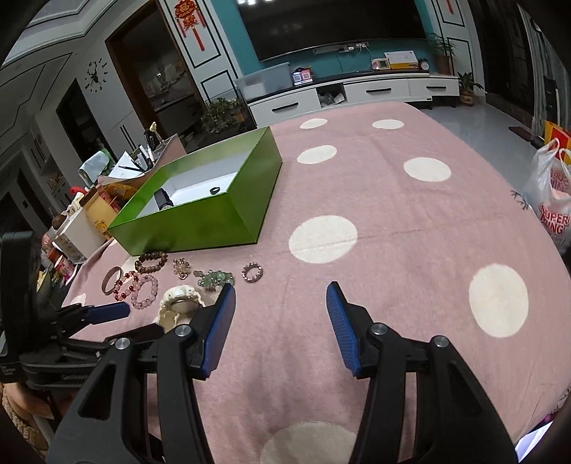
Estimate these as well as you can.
What depth does the camera see the spot at pixel [306, 222] at? (Unit: cm)
=> 25.5
What's the range from the camera to the spot at pixel [427, 255]? (Unit: cm)
=> 16.8
need distance the spot at pixel [143, 142] to the spot at pixel [372, 186]
(Unit: cm)
=> 301.9
Identify whichever of the spot at pixel [259, 81] and the spot at pixel [143, 142] lies farther from the camera.
=> spot at pixel [143, 142]
Verify: the spot at pixel [388, 82] has smaller depth from the camera than the spot at pixel [216, 311]. Yes or no?
=> no
Distance of the spot at pixel [372, 186] from the lens? (Unit: cm)
=> 26.3
